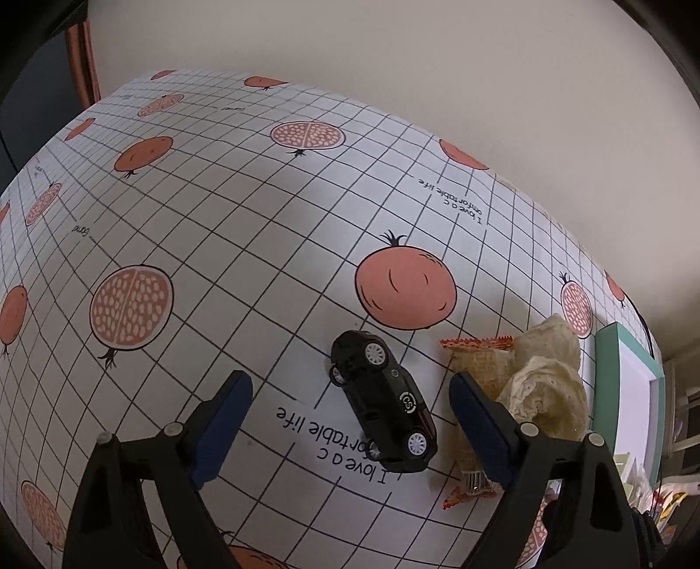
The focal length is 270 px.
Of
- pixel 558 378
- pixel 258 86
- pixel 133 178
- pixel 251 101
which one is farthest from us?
pixel 258 86

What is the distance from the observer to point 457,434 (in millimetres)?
134

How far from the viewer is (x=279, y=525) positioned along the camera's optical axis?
0.320 ft

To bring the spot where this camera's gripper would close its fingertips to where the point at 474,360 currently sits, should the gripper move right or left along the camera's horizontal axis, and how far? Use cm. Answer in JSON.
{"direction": "right", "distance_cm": 6.9}

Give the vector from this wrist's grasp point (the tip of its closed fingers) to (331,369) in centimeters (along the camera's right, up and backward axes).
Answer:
(-0.8, -0.2, -0.7)

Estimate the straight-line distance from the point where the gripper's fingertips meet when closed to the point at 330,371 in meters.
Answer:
0.012

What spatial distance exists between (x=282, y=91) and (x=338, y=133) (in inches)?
5.30

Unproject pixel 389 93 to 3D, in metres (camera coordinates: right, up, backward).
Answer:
(0.054, 0.274, -0.277)

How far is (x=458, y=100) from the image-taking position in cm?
24.7

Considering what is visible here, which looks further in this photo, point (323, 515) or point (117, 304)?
point (117, 304)

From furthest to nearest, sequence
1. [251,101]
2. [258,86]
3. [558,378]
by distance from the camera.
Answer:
[258,86], [251,101], [558,378]

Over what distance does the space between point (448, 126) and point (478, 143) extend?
45 mm

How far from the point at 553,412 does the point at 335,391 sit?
12.2cm

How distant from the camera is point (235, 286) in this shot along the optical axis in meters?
0.148

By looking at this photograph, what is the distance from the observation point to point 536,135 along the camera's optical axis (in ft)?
0.739

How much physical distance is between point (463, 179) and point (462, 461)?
0.248 metres

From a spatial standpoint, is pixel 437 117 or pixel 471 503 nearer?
pixel 471 503

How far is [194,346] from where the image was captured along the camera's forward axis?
129mm

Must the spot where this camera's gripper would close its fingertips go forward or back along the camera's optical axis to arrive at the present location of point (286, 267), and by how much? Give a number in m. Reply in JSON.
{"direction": "forward", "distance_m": 0.029}

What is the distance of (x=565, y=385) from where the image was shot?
10.0cm

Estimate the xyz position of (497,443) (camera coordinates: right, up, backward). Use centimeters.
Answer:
(4.5, -4.3, -6.4)

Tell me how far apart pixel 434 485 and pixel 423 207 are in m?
0.200

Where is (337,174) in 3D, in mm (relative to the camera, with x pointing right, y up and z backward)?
(-9, 103, -204)

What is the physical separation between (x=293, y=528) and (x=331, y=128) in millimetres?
324

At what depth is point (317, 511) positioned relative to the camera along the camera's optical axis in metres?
0.105

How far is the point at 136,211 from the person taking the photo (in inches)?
6.20

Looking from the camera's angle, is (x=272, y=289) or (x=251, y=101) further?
(x=251, y=101)
